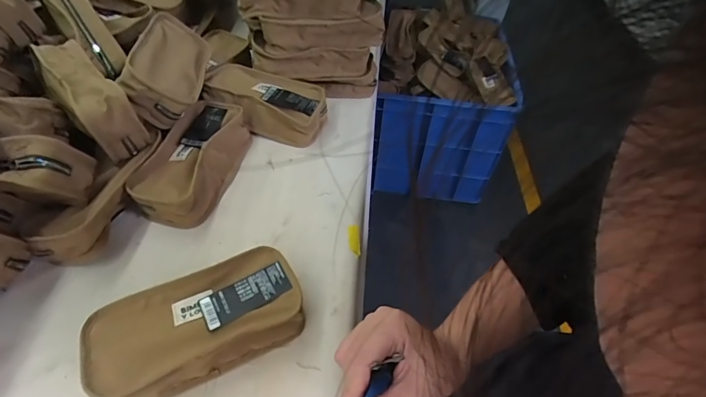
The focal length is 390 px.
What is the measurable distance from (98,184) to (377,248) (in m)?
1.00

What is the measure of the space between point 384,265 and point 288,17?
2.981 ft

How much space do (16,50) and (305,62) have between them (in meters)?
0.39

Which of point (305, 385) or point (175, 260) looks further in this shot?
point (175, 260)

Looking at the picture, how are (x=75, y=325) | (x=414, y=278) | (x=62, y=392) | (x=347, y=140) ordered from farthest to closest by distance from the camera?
(x=414, y=278) → (x=347, y=140) → (x=75, y=325) → (x=62, y=392)

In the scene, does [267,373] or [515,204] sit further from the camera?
[515,204]

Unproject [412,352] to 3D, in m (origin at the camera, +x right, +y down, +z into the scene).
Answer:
(0.041, 0.107, 0.268)

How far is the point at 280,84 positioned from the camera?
1.954 feet

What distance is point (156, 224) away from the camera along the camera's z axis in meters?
0.48

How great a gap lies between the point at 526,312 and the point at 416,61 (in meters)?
1.01

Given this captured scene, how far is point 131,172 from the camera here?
0.46 metres

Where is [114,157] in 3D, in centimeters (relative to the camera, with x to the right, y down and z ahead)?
(-28.6, -5.0, 46.3)

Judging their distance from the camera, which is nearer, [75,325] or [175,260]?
[75,325]

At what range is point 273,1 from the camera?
1.928 feet

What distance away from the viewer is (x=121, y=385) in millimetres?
317

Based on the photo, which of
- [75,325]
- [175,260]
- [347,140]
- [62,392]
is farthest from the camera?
[347,140]

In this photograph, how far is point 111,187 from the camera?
444 mm

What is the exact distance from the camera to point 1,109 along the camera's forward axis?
388mm

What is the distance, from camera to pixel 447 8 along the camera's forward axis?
126.0cm

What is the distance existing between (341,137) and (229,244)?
226 millimetres

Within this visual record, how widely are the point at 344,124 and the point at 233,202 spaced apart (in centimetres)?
21.3

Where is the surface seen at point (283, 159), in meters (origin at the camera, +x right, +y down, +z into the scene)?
(-0.100, -0.056, 0.554)

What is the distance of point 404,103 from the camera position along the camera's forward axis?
1.15 m
